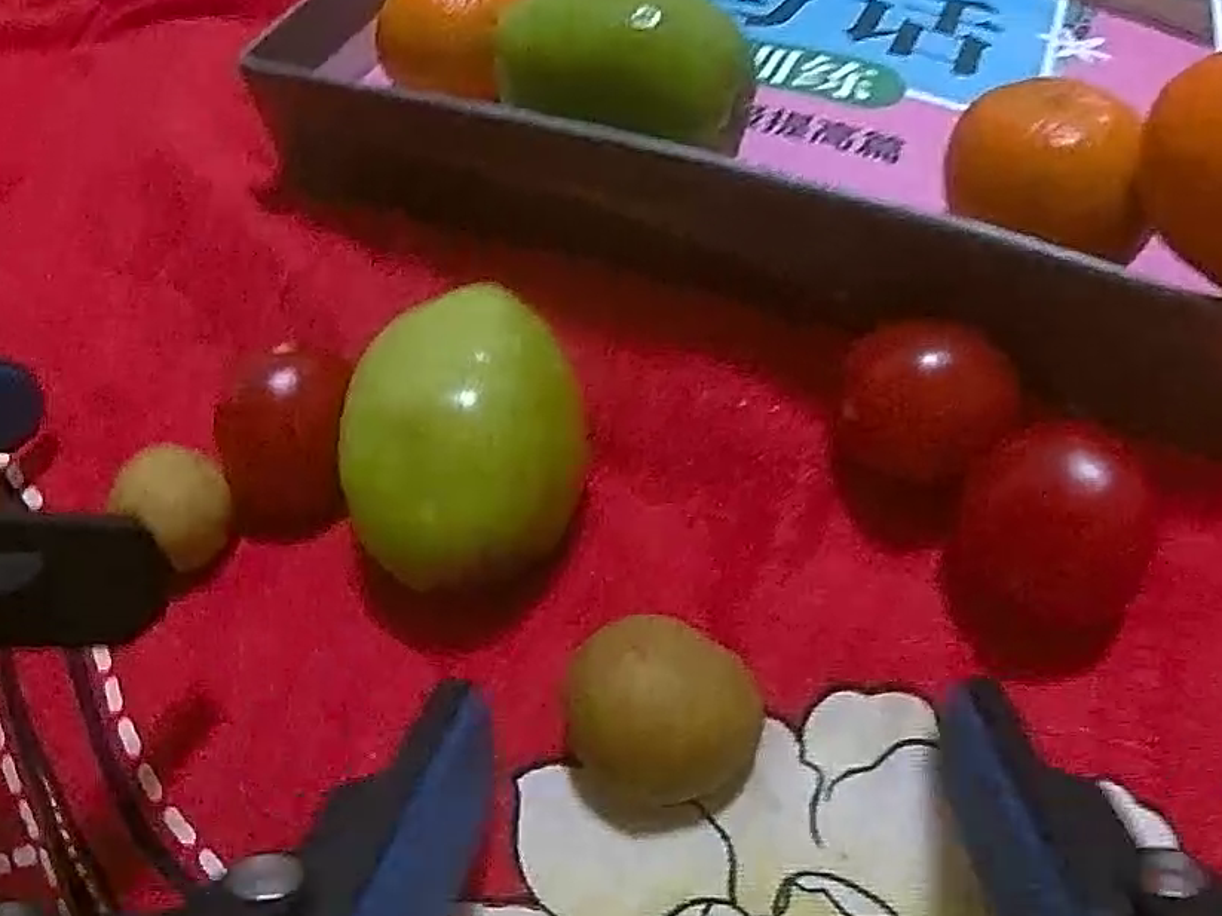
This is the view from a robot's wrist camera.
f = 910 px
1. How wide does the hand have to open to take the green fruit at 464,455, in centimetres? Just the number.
3.9
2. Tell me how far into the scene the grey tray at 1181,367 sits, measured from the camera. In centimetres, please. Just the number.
13.6
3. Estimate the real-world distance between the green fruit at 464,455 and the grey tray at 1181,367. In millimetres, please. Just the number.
113
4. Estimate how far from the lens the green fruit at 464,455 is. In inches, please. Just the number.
5.0
